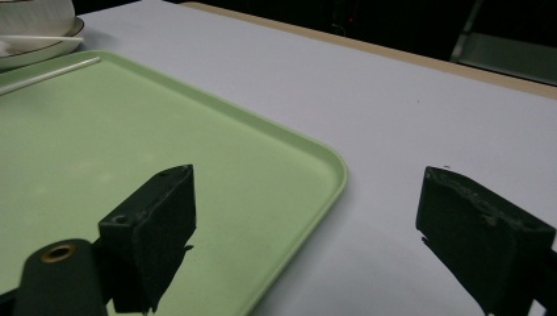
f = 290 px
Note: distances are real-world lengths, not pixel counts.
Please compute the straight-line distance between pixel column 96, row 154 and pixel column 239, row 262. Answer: My estimate is 0.157 meters.
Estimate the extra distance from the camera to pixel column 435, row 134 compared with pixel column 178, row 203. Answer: Pixel column 435, row 134 sits 0.181 meters further back.
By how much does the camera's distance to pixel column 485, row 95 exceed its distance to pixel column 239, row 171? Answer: Approximately 0.097 meters.
